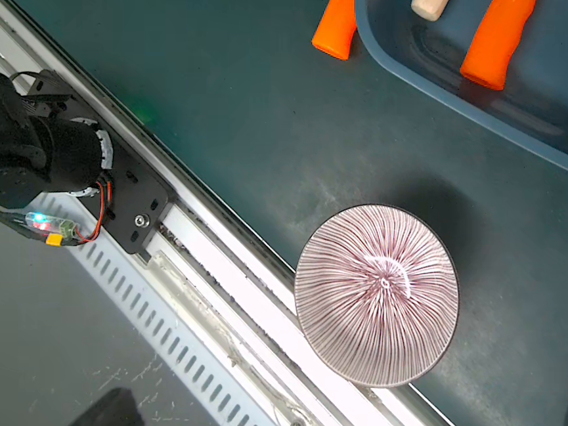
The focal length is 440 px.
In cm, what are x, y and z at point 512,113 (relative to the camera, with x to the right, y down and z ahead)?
(16.3, -6.6, 29.1)

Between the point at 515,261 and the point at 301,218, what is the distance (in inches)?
6.69

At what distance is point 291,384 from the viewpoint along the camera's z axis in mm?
384

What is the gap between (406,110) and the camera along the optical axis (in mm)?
334

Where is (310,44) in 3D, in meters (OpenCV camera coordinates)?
(0.024, -0.134, 0.365)

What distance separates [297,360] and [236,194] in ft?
0.462

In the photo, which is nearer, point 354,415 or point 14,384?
point 354,415

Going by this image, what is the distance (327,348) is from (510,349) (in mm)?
133

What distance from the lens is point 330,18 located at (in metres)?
0.335

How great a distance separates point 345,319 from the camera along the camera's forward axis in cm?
31.9

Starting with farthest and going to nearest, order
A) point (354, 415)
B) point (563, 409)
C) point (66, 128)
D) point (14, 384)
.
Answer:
point (14, 384)
point (66, 128)
point (354, 415)
point (563, 409)

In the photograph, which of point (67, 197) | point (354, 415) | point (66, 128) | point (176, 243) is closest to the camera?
point (354, 415)

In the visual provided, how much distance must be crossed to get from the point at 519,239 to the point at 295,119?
0.198m

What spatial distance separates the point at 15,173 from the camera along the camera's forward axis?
33.9 centimetres

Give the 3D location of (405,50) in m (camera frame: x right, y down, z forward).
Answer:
(0.091, -0.113, 0.309)

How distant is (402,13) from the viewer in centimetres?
31.6

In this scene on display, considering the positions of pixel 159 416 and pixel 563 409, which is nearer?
pixel 563 409

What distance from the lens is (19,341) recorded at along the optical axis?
0.510 meters

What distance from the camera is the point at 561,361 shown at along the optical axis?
0.980 feet

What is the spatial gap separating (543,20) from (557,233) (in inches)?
5.62

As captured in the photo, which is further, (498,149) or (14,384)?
(14,384)

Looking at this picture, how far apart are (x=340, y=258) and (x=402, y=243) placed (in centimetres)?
4.7

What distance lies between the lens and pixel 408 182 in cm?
33.7
